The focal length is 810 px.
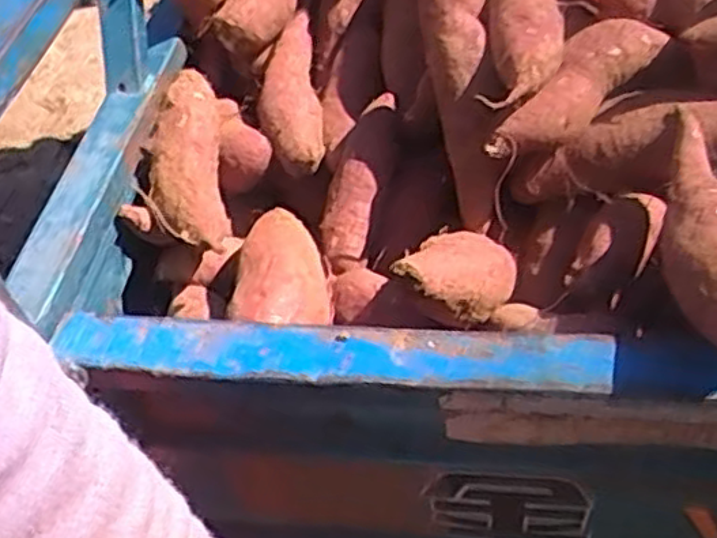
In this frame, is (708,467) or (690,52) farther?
(690,52)

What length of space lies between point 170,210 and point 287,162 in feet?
0.32

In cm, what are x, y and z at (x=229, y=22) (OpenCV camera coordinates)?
(-10.7, -20.5, 67.5)

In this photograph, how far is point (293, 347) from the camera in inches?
17.88

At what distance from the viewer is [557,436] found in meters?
0.48

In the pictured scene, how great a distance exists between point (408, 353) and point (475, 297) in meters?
0.09

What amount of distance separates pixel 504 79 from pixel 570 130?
5.7cm

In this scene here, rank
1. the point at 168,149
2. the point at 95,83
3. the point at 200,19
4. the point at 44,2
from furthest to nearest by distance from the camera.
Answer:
the point at 95,83, the point at 200,19, the point at 168,149, the point at 44,2

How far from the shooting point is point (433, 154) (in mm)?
630

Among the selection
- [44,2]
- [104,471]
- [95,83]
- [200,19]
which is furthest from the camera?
[95,83]

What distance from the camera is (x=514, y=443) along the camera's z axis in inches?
19.07

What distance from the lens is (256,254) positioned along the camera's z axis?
57.4cm

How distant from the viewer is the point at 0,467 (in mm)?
249

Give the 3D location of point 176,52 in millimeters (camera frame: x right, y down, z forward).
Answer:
(-152, -181, 678)

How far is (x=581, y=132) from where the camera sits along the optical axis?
571 mm

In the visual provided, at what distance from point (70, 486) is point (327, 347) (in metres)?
0.20

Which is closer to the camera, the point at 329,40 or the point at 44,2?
the point at 44,2

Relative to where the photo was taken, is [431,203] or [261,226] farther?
[431,203]

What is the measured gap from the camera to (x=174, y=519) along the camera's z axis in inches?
12.02

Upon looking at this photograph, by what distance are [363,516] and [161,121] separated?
13.13 inches

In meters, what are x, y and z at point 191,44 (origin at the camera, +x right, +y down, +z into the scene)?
(-0.146, -0.196, 0.710)

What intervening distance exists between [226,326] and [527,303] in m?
0.22

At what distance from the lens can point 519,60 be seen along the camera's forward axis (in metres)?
0.52
